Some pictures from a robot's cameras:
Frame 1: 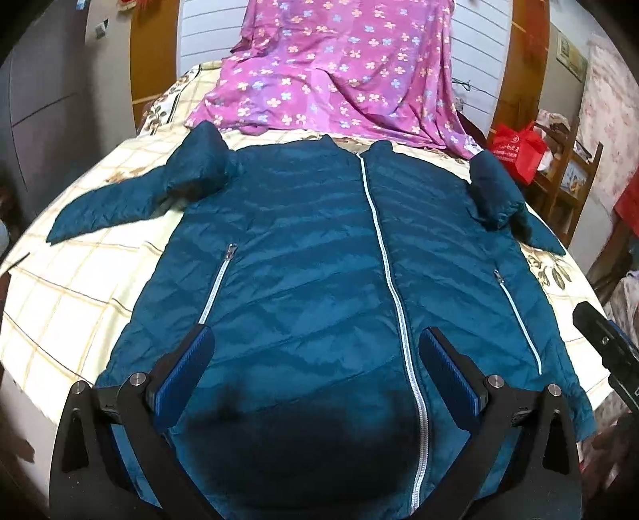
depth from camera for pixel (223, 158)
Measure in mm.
324 millimeters
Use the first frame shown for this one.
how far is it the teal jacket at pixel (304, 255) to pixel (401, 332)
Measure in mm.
121 millimeters
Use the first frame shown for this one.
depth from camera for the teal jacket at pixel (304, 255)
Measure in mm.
252 millimeters
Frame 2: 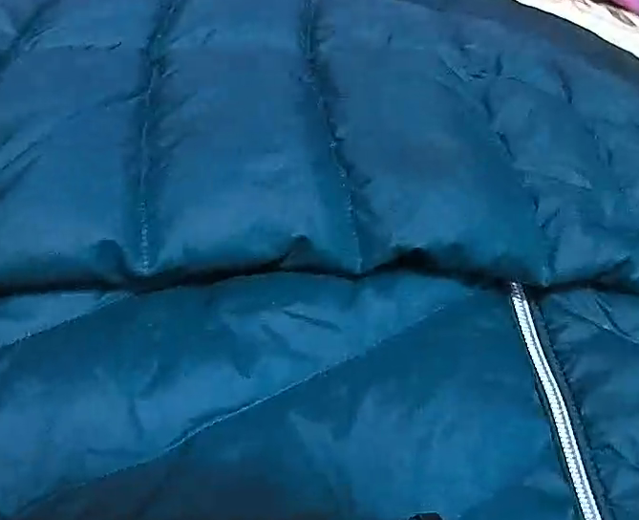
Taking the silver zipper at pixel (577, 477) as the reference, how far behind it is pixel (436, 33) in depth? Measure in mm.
111 millimeters
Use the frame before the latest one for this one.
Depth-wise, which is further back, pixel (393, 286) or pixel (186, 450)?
pixel (393, 286)
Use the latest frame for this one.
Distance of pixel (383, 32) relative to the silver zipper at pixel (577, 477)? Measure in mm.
188 millimeters
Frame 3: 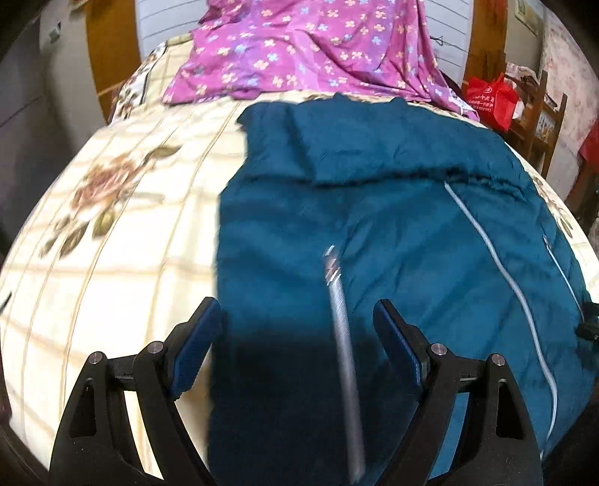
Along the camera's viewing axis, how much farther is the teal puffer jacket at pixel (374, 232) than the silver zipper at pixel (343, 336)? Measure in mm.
54 millimeters
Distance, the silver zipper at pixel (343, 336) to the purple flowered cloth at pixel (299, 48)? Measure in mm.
858 millimeters
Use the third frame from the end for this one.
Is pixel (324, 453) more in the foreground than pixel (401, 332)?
yes
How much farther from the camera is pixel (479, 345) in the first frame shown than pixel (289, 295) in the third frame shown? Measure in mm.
28 millimeters
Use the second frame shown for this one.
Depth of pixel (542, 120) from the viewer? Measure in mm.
224 millimeters
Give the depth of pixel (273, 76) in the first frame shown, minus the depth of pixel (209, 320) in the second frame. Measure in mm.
495 millimeters
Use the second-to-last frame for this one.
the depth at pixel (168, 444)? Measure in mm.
125 millimeters
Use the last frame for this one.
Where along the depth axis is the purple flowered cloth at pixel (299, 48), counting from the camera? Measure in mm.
579 millimeters
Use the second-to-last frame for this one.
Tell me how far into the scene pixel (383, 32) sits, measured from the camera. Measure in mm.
243 millimeters
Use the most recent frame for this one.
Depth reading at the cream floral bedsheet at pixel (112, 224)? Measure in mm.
222 millimeters
